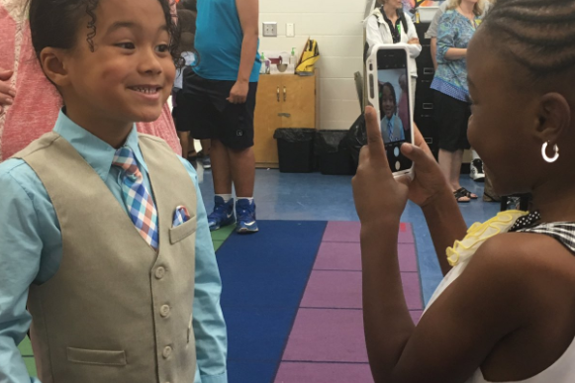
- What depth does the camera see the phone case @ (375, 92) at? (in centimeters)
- 108.3cm.
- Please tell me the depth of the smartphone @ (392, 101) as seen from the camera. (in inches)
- 42.6in.
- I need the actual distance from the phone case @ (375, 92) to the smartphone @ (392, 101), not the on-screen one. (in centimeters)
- 2.1cm.
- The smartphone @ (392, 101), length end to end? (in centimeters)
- 14.3cm.
